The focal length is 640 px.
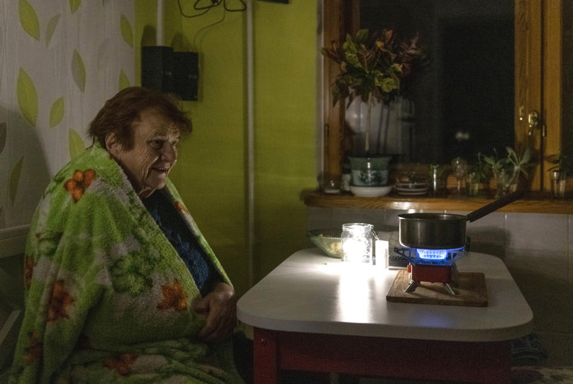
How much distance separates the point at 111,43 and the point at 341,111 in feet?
3.34

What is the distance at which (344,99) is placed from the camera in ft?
9.37

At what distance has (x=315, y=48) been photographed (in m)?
2.80

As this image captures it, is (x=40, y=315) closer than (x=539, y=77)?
Yes

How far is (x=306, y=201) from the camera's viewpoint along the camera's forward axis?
2.78 m

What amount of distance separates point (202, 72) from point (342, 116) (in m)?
0.67

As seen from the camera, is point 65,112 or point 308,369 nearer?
point 308,369

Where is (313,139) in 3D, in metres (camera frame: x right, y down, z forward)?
(0.12, -0.23, 2.84)

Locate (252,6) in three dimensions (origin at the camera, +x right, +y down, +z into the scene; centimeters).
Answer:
(-15, -83, 285)

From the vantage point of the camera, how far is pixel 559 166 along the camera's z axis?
2.57 metres

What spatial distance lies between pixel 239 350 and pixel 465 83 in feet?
5.14

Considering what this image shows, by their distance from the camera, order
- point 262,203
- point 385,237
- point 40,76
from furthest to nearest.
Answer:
point 262,203, point 385,237, point 40,76

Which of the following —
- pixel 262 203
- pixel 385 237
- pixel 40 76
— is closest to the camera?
pixel 40 76

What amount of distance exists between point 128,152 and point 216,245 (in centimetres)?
122

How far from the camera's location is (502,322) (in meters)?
1.41

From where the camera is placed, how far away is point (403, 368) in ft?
4.74

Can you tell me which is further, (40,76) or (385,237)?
(385,237)

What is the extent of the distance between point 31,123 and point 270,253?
4.20 feet

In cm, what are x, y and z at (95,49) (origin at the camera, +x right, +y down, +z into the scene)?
(-71, -53, 238)

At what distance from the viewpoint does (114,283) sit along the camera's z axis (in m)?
1.60

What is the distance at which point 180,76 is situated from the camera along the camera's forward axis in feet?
9.09

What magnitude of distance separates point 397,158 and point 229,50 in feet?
2.95

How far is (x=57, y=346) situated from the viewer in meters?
1.57
